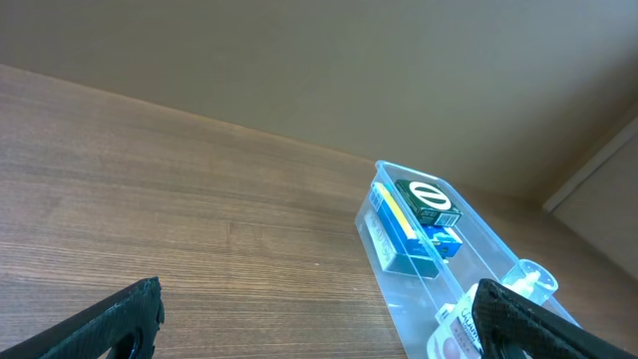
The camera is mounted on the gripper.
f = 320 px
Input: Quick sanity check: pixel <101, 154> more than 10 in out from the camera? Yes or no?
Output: yes
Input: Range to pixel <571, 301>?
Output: ~21.3 in
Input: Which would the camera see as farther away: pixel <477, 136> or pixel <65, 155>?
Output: pixel <477, 136>
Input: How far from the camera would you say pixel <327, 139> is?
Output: ~26.2 in
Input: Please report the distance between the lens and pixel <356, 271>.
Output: ~15.3 in
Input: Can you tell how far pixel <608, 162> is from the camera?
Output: ~34.1 in
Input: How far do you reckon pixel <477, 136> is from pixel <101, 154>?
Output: ~29.0 in
